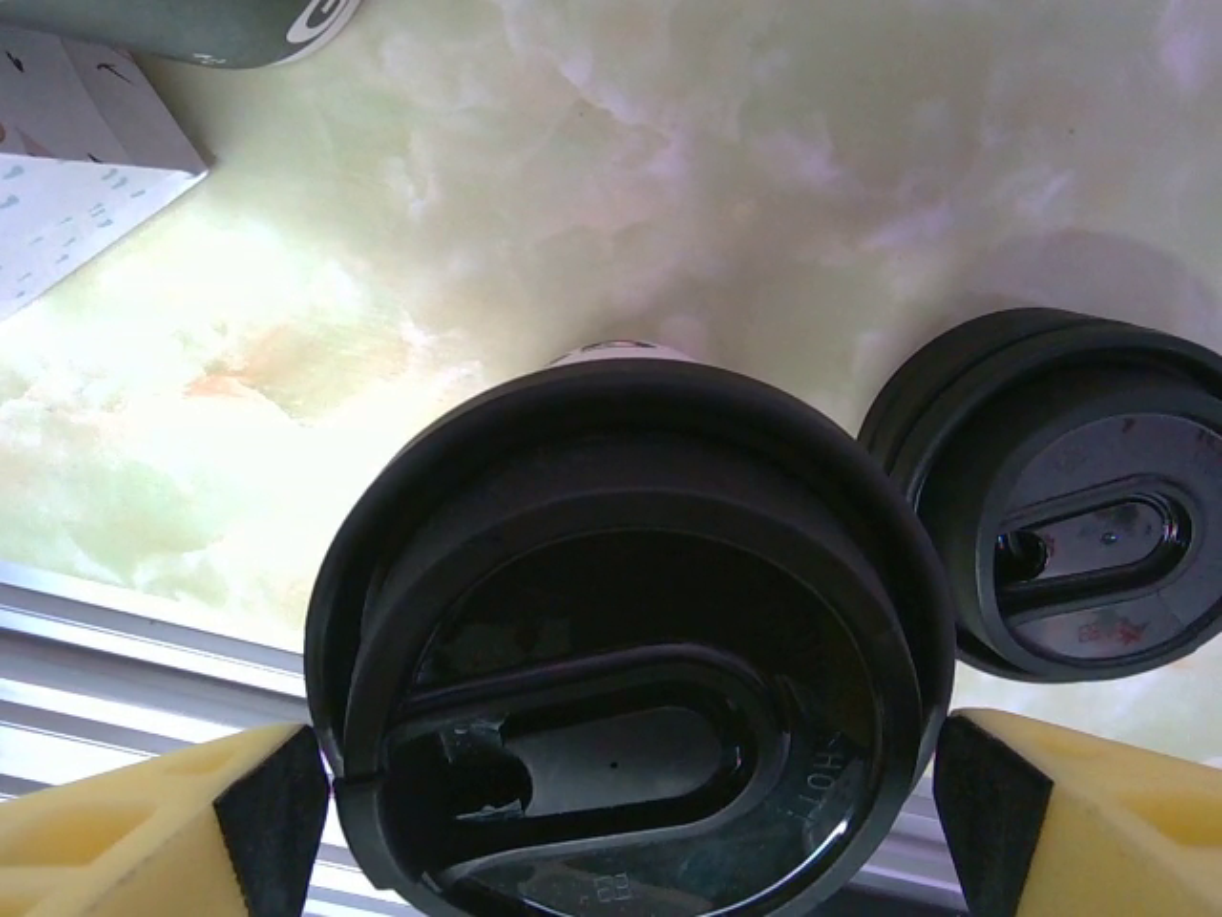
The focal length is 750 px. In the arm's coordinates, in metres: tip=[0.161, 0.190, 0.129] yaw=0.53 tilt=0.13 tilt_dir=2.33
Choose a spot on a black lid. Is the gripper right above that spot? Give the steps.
Black lid: pixel (631, 673)
Spot straight below the gripper: (630, 751)
Offset right in the picture ≈ 0.001 m
Offset up in the picture ≈ 0.015 m
Picture right, in the arm's axes = (cos(yaw), sin(yaw)) = (cos(0.53), sin(0.53)) = (0.863, 0.506)
Picture up, in the arm's axes = (-sin(yaw), cos(yaw)) = (-0.506, 0.863)
Move = offset right · picture right + offset up · picture up = 0.001 · (0.863, 0.506) + 0.015 · (-0.506, 0.863) = (-0.007, 0.013) m
New position = tip + move = (0.161, 0.190) + (-0.007, 0.013) = (0.154, 0.203) m
Length of the move = √((-0.007)² + 0.013²) = 0.015 m
Lined up (within 0.02 m)? 0.015 < 0.02, so yes
